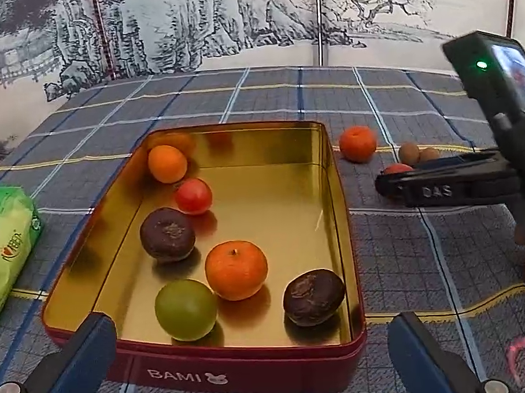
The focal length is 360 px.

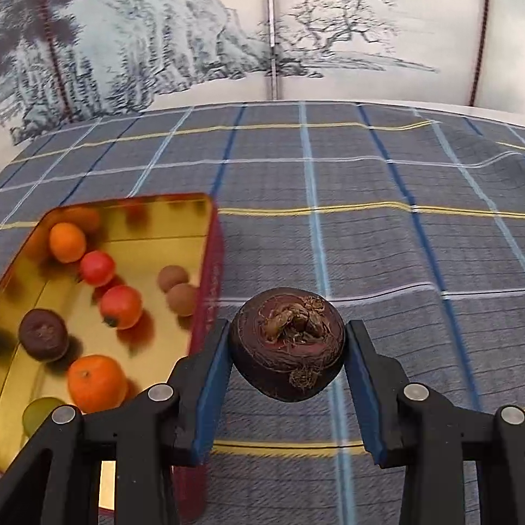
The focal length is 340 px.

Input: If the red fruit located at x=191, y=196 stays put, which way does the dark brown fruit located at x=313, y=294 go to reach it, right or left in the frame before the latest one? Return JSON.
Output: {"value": "left"}
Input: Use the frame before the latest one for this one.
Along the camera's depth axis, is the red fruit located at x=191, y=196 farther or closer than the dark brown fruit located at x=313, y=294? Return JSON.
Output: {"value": "farther"}
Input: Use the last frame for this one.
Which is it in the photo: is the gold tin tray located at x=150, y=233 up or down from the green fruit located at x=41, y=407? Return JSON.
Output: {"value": "up"}
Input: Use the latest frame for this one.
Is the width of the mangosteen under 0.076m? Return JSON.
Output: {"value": true}
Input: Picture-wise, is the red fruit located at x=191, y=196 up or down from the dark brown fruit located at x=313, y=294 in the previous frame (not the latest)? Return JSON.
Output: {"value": "up"}
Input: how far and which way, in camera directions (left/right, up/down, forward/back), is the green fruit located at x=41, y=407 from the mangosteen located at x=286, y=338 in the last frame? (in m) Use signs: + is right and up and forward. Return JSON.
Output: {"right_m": -0.146, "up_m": -0.069, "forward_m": 0.042}
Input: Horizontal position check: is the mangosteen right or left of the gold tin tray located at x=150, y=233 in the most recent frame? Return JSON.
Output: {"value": "right"}
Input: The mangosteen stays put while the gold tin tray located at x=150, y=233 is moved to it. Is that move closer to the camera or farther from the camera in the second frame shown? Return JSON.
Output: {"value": "closer"}
